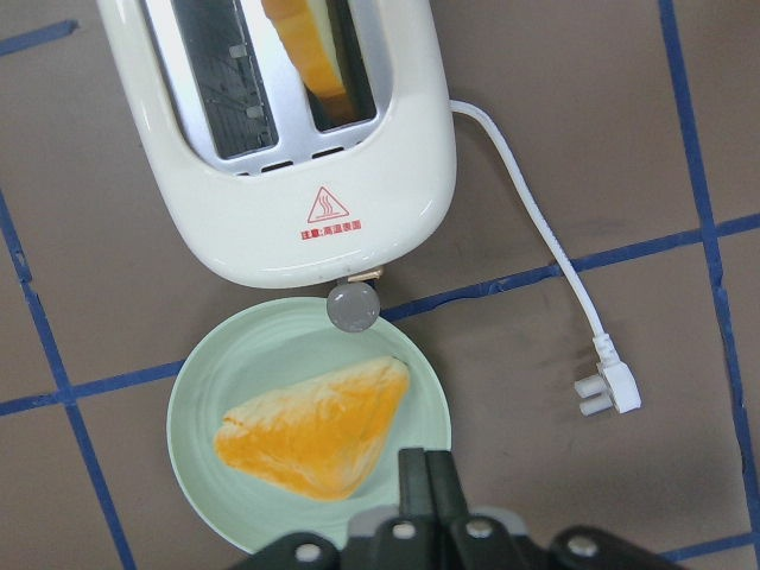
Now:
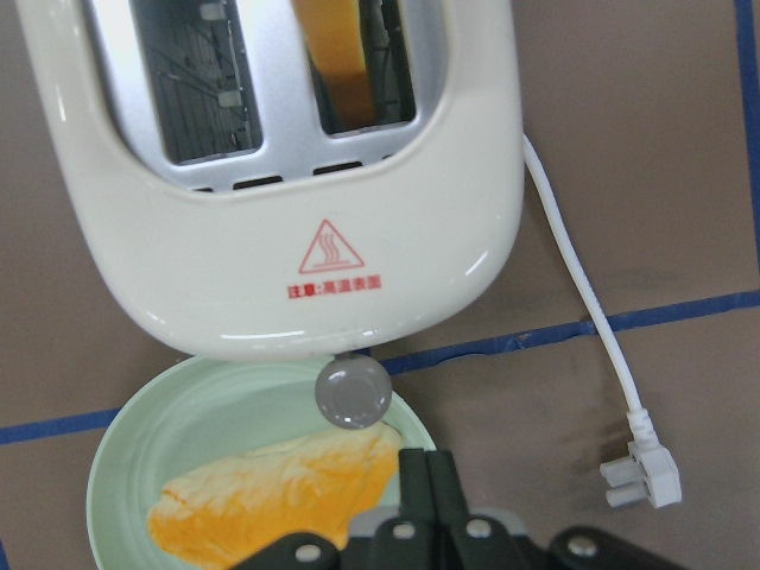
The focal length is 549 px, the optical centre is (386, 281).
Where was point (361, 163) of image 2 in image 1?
[343, 148]
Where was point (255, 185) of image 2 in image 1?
[276, 168]
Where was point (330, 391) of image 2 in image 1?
[337, 308]
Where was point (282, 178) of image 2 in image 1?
[292, 162]
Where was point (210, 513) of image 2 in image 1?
[262, 430]
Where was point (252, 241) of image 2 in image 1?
[276, 205]
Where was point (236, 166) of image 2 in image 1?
[262, 157]
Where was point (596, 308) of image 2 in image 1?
[559, 252]
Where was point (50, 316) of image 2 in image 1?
[128, 290]
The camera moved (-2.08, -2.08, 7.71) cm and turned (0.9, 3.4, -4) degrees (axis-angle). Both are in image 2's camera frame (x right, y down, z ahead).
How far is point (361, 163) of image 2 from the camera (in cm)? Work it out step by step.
Match in image 1: (343, 148)
Lens distortion: small
With the camera's turn undone = (343, 148) rotated by (-0.9, -3.4, 4) degrees = (319, 153)
Disparity in x = 319 - 361 = -42 px
Pixels from centre = 319 - 386 = -67 px
Depth = (focal length × move right - pixels from centre × move ahead) / disparity = (549 × (-2.08) - (-67) × 7.71) / (-42) = (-1141.92 - (-516.57)) / (-42) = -625.35 / (-42) = 14.9 cm
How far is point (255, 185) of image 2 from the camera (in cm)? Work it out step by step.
Match in image 1: (276, 168)
Lens distortion: small
With the camera's turn undone = (276, 168) rotated by (-0.9, -3.4, 4) degrees = (250, 167)
Disparity in y = 167 - 185 = -18 px
Pixels from centre = 167 - 281 = -114 px
Depth = (focal length × move down - pixels from centre × move ahead) / disparity = (549 × (-2.08) - (-114) × 7.71) / (-18) = (-1141.92 - (-878.94)) / (-18) = -262.98 / (-18) = 14.6 cm
